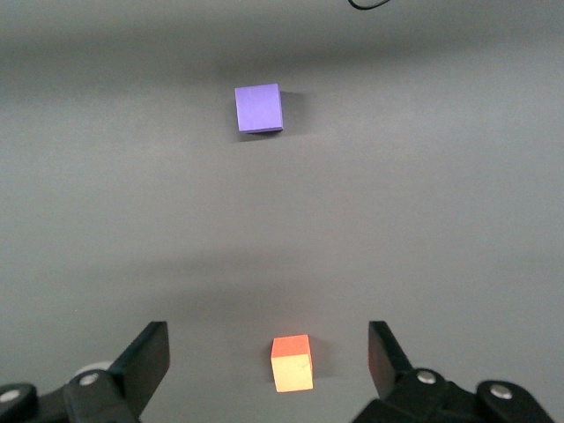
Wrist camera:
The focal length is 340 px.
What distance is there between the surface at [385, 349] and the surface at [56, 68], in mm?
About 652mm
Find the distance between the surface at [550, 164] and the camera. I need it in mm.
About 530mm
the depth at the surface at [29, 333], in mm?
About 627mm
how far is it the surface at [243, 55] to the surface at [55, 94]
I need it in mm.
About 318mm
